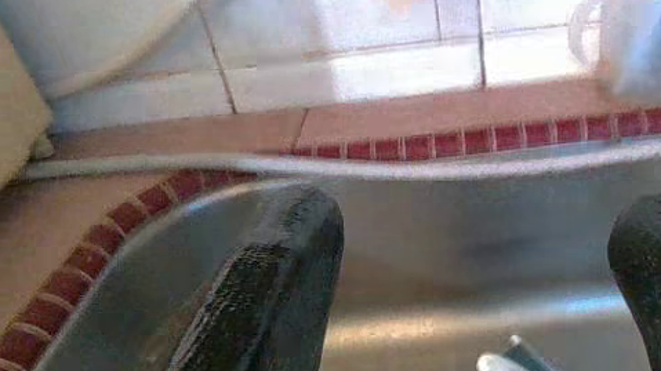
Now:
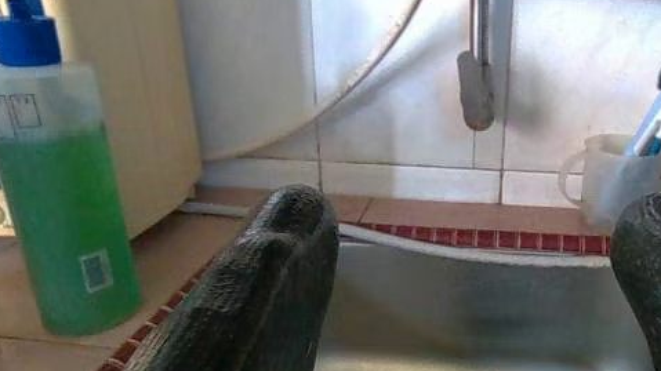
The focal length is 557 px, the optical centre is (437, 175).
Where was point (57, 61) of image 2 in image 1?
out of view
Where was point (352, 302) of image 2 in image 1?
hidden
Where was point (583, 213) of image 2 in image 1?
[606, 80]
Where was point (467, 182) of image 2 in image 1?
[434, 63]
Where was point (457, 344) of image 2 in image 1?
[459, 282]
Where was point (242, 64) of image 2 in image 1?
out of view
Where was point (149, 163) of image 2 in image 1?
out of view
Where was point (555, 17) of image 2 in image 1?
out of view
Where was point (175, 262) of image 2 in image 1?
[17, 269]
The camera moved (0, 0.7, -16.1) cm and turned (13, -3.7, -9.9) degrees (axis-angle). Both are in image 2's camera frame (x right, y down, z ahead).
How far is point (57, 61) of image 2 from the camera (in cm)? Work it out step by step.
Same point in image 1: out of view, so can't triangulate
Estimated depth ≈ 32.6 cm
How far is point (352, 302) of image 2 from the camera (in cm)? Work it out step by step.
Same point in image 1: hidden, so can't triangulate
Estimated depth ≈ 52.4 cm
